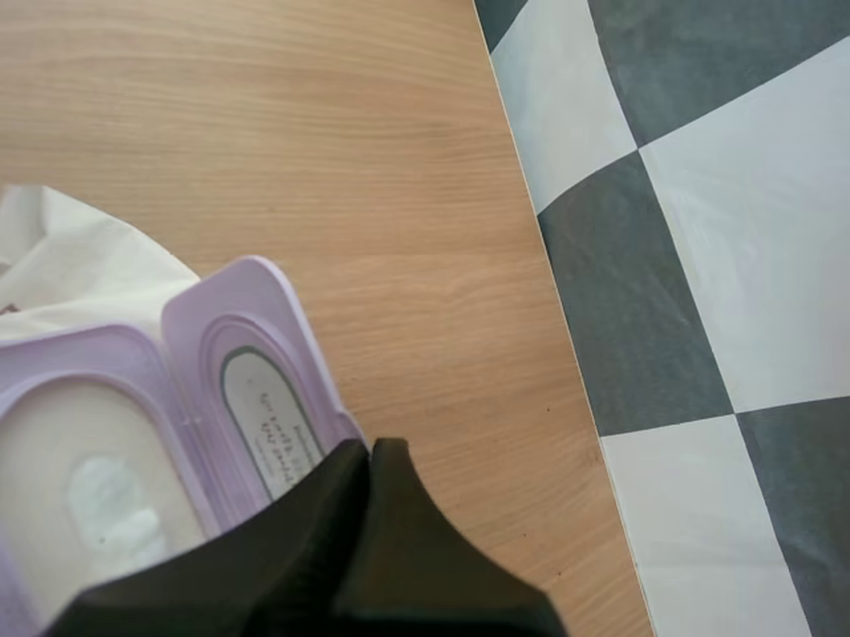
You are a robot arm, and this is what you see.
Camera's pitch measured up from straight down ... 34 deg
